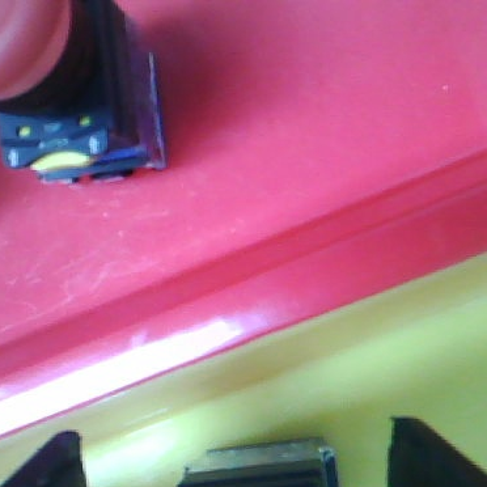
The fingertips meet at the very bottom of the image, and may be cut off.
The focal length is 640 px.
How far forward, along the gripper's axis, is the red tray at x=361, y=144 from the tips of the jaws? About 7.9 cm.
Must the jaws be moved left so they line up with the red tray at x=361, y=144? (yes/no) No.
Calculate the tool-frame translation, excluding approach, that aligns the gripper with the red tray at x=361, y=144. Right by 3.1 cm, then up by 4.9 cm.
